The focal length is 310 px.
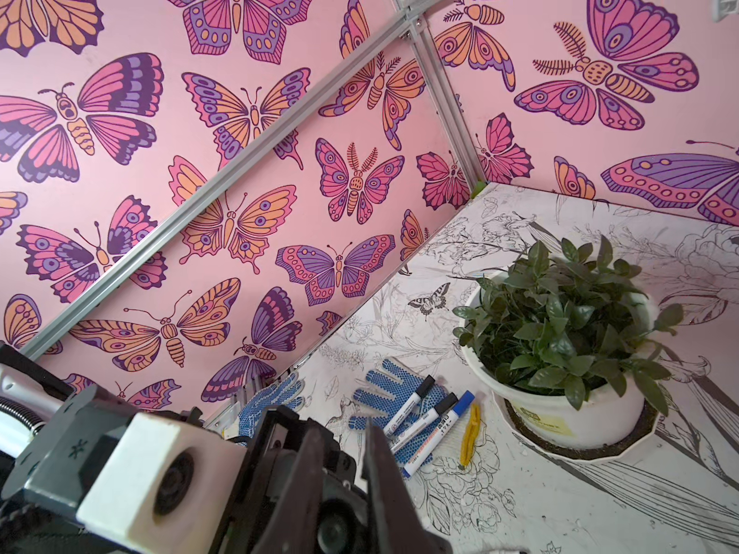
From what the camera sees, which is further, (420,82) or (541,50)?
(420,82)

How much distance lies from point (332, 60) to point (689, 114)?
0.537m

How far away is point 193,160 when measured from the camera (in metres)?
0.555

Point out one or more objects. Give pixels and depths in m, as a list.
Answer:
- blue glove (386, 384): 0.549 m

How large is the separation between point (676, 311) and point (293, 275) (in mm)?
614

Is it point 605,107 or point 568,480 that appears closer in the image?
point 568,480

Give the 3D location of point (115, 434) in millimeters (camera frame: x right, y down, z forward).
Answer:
(-85, 49, 98)

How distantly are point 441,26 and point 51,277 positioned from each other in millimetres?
852

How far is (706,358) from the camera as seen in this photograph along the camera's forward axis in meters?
0.368

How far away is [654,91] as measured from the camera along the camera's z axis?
16.53 inches

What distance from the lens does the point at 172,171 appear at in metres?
0.546

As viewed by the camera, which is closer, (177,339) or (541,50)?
(541,50)

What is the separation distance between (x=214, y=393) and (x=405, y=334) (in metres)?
0.497

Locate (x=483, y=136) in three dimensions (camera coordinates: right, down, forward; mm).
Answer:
(249, -294, 715)

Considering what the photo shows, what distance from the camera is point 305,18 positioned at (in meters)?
0.554

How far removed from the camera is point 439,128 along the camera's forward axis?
0.743 m

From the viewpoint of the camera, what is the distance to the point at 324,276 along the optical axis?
0.749 metres

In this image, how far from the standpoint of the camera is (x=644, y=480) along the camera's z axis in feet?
1.088
